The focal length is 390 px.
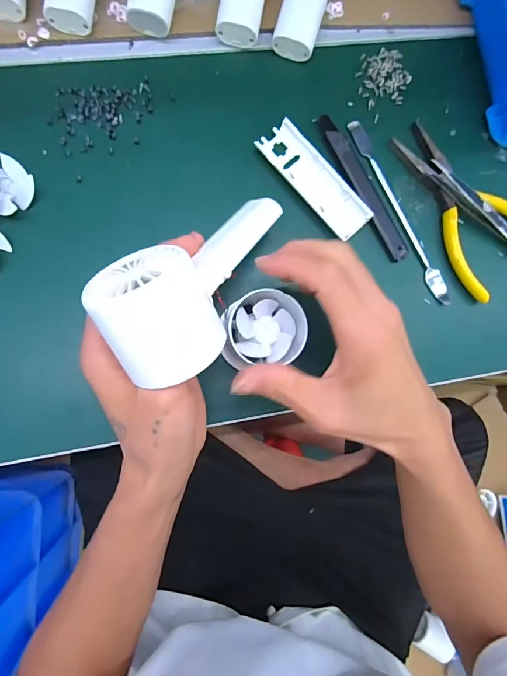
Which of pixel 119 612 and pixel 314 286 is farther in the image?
pixel 119 612

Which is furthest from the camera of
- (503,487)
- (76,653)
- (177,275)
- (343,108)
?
(503,487)

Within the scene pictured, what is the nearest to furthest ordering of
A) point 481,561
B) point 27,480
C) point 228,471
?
point 481,561 → point 228,471 → point 27,480

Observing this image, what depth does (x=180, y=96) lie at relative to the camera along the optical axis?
0.307m

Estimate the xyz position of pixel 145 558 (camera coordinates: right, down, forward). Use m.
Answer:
(-0.072, 0.148, 0.259)

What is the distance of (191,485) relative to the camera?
1.641ft

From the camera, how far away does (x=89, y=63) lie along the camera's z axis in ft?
0.993

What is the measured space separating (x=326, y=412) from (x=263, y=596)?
0.378 meters

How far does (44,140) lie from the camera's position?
0.291 metres

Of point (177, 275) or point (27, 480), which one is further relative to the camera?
point (27, 480)

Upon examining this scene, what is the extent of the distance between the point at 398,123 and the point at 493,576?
0.363 m

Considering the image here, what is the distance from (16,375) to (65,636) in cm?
18.8

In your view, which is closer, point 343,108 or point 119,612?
point 119,612

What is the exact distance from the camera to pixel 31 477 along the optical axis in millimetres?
596

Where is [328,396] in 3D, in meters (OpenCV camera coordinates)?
(0.043, 0.034, 0.223)

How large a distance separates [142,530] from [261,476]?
0.949 ft

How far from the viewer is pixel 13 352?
305 mm

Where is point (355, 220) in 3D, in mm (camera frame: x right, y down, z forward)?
(78, -91, 297)

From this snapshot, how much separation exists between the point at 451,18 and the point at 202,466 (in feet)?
1.759

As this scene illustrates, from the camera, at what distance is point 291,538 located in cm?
49.5

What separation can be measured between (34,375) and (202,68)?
28.4 cm

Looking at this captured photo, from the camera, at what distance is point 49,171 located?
0.287 m

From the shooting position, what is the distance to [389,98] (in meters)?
0.328
